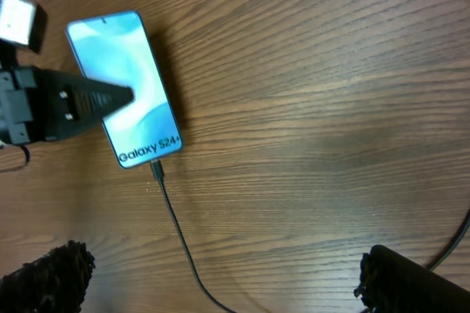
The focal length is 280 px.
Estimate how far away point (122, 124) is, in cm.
30.1
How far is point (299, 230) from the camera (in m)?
0.33
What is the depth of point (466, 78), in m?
0.24
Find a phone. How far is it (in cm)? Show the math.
Location: (108, 39)
Opposite edges: (100, 16), (150, 159)
Apparent span = √((150 − 100)² + (159 − 16)²) = 151 px
Actual span ≈ 15.3 cm
Depth = focal length × actual span / apparent span = 280 × 15.3 / 151 = 28.4 cm
